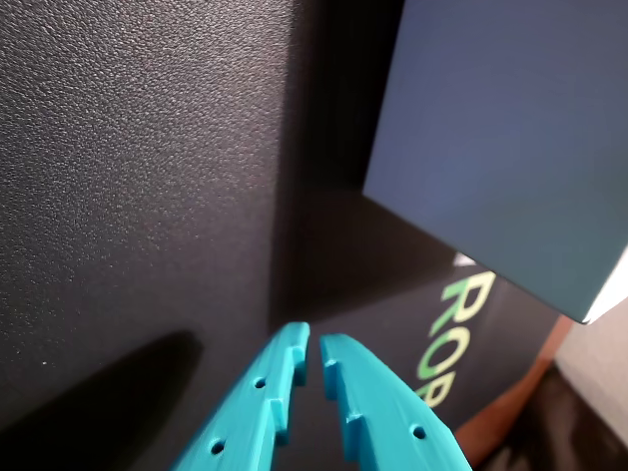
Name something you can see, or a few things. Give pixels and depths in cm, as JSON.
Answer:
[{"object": "box", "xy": [512, 146], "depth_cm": 9.4}]

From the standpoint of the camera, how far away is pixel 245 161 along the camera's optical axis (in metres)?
0.105

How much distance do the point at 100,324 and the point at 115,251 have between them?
0.024m

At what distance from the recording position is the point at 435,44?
0.105m

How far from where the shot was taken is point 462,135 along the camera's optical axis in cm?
10.3

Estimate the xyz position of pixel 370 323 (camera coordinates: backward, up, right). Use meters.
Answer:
(-0.178, -0.045, 0.029)

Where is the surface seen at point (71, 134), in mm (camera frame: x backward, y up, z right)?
(-78, 23, -56)

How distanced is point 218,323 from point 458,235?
0.086 metres

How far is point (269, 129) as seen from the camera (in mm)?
106

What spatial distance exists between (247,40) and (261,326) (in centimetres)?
9.7

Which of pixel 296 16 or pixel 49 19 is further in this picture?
pixel 296 16

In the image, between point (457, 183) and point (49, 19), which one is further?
point (457, 183)

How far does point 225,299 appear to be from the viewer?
120mm

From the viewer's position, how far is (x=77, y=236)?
0.281 ft

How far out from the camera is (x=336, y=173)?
12.7cm

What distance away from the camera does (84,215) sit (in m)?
0.085

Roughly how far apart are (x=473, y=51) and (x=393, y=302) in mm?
118
